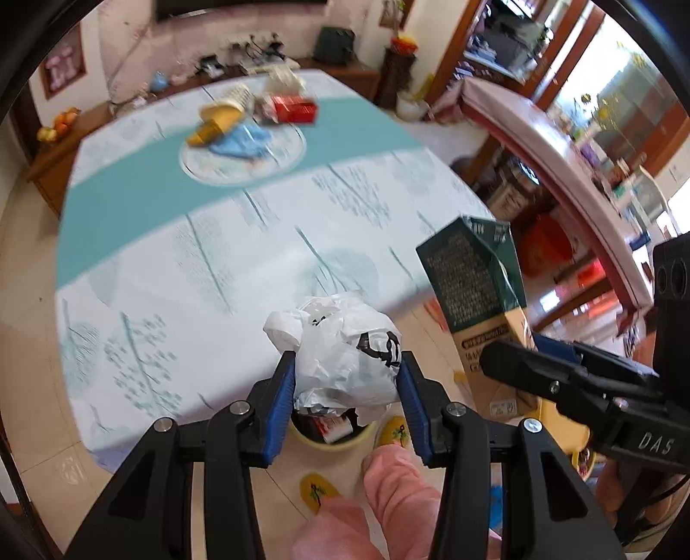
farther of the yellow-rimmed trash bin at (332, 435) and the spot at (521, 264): The spot at (521, 264)
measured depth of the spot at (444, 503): 4.4 cm
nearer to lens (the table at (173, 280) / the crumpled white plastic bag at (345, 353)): The crumpled white plastic bag
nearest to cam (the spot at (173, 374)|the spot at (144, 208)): The spot at (173, 374)
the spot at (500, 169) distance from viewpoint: 120.8 cm
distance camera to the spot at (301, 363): 10.9 cm
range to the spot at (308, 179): 34.0 cm
